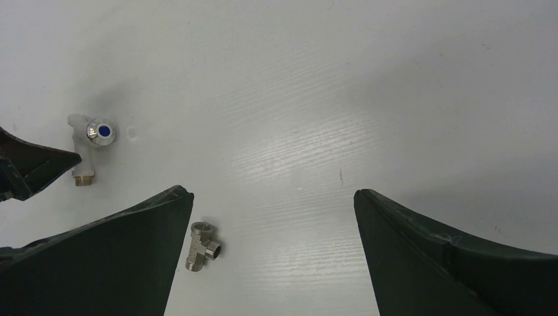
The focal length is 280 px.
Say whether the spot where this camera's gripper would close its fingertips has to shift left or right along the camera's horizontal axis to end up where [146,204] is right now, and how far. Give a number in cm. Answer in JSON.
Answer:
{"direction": "left", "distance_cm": 4.9}

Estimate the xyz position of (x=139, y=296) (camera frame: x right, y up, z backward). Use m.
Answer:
(-0.046, -0.047, -0.094)

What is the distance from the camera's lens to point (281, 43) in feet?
1.02

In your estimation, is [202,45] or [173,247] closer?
[173,247]

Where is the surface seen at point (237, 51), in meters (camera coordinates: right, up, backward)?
(-0.046, 0.123, -0.332)

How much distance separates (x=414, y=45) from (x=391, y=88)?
44mm

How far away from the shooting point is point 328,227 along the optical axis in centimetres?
28.8

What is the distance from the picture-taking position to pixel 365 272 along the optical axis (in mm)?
274

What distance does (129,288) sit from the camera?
88 mm

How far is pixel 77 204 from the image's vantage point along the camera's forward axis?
434 millimetres

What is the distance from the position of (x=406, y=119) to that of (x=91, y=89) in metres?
0.44

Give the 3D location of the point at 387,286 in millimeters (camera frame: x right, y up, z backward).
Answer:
(42, -49, -106)

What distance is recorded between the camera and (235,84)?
0.33 metres

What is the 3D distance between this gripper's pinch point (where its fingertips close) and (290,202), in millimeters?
158

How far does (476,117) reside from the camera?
0.793 feet

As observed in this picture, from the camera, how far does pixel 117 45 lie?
16.00 inches

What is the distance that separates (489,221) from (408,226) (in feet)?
0.67

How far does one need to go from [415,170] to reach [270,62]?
0.19m

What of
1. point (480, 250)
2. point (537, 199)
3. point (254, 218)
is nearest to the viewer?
point (480, 250)

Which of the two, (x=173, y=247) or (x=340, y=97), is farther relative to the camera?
(x=340, y=97)

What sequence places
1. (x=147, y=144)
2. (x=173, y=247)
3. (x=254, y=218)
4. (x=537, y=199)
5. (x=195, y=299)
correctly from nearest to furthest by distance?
(x=173, y=247), (x=537, y=199), (x=254, y=218), (x=195, y=299), (x=147, y=144)

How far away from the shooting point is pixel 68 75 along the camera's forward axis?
447mm

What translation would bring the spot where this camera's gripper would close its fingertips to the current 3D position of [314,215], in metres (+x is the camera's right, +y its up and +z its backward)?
(0.042, -0.042, -0.144)

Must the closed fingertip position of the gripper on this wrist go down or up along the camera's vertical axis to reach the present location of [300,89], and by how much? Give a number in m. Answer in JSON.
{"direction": "up", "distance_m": 0.089}

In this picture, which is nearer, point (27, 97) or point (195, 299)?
point (195, 299)

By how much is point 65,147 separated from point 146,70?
0.20 m

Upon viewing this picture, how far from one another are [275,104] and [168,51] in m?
0.17
